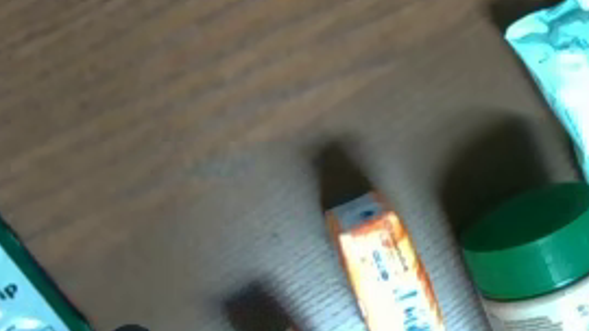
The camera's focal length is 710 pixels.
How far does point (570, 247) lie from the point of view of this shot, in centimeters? 27.5 centimeters
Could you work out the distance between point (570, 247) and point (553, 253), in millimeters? 8 millimeters
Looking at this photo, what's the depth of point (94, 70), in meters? 0.319 meters
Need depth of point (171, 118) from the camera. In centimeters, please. 32.3 centimeters
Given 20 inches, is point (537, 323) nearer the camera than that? Yep
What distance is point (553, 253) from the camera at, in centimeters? 27.5 centimeters
